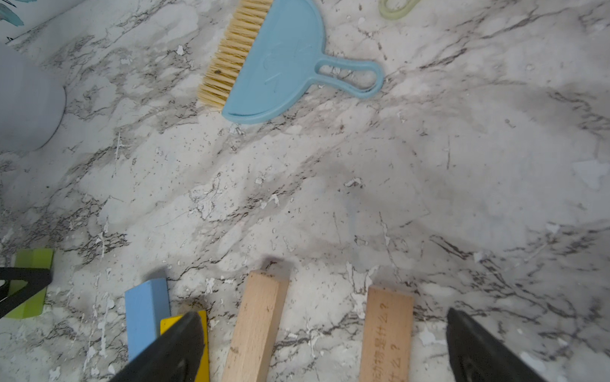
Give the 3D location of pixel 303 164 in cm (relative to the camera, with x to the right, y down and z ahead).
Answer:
(0.0, -1.8, 19.0)

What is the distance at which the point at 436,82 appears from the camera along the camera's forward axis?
16.5 cm

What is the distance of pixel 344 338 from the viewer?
0.158 metres

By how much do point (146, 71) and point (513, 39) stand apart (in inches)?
13.15

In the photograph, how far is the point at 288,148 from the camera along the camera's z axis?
0.199 m

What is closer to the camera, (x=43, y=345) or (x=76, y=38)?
(x=43, y=345)

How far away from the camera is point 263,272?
18.7 cm

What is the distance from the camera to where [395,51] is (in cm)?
18.0

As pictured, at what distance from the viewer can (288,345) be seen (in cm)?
17.1

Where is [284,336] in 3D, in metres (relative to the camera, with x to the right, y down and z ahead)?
(-0.013, 0.090, 0.173)

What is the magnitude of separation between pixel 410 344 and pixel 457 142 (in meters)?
0.113

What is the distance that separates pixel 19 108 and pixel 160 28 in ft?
0.553

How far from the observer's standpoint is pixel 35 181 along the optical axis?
0.317 m

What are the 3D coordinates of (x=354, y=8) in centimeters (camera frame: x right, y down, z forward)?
(4.0, -13.8, 20.0)

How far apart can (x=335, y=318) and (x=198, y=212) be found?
13.6 cm

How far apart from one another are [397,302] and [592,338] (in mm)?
90

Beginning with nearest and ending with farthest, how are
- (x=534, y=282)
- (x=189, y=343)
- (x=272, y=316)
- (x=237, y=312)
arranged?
1. (x=189, y=343)
2. (x=534, y=282)
3. (x=272, y=316)
4. (x=237, y=312)

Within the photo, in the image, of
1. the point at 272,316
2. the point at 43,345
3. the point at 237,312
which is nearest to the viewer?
the point at 272,316

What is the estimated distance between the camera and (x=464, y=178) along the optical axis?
0.487 ft

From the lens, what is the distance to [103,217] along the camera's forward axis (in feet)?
0.854

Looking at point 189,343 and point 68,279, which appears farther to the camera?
point 68,279

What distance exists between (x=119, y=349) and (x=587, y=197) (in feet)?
1.105
